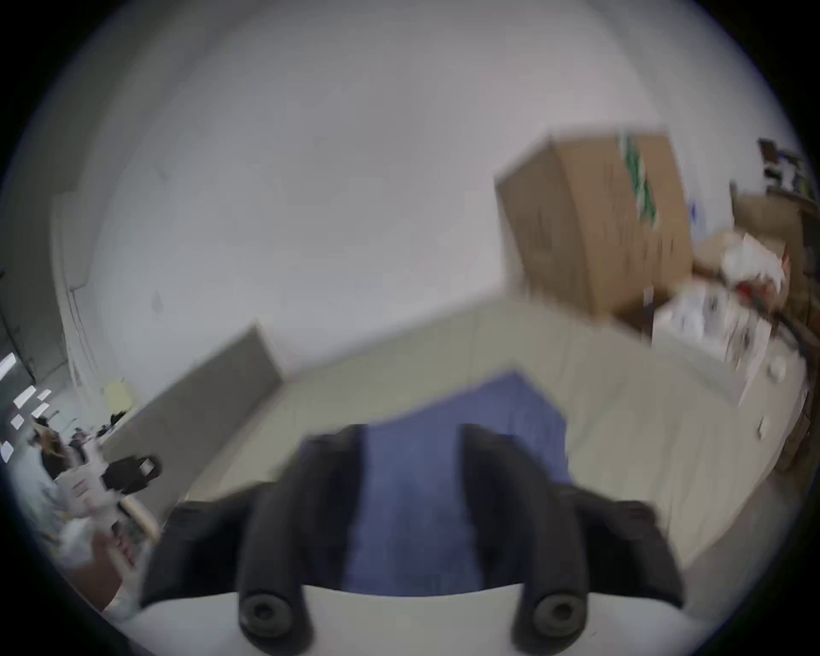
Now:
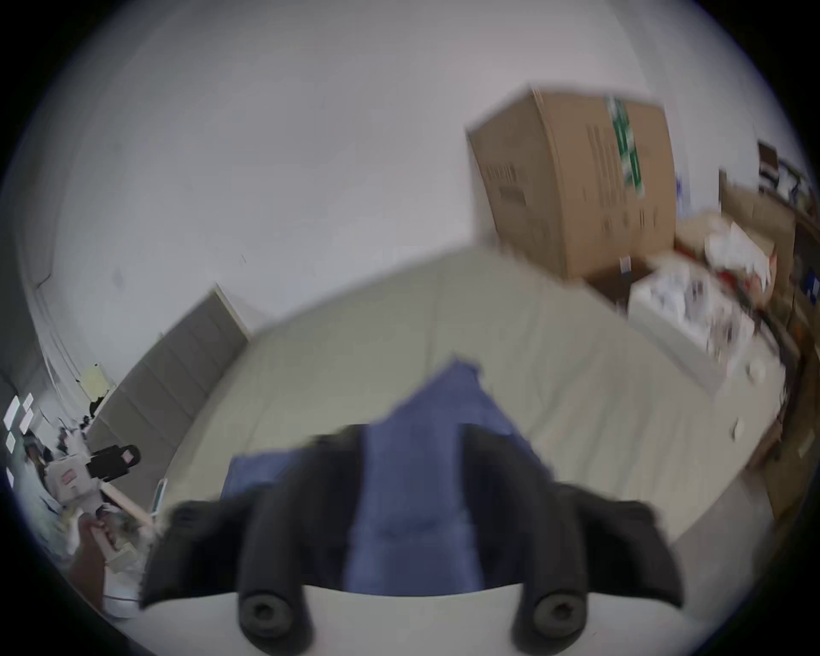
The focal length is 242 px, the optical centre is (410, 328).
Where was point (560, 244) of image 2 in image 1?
[585, 283]
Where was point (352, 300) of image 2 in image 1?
[390, 344]
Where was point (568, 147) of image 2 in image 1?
[585, 190]
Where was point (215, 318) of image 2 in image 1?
[252, 356]
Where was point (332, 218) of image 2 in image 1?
[372, 266]
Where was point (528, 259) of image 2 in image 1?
[557, 301]
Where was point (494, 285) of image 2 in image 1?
[526, 327]
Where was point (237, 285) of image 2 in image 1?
[277, 325]
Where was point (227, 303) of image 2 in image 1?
[266, 341]
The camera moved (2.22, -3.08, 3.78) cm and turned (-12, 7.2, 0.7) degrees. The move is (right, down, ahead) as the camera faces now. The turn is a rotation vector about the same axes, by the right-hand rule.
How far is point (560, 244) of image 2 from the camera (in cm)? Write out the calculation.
In image 1: (585, 283)
Lens distortion: too large to triangulate
Estimated depth ≈ 54.6 cm
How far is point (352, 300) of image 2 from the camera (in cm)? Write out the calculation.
In image 1: (390, 344)
Lens distortion: small
Without the rotation = (390, 344) rotated by (12, -7.2, -0.7) degrees = (358, 293)
Shift in y = 293 − 300 = -7 px, too small to triangulate
Estimated depth ≈ 104.6 cm
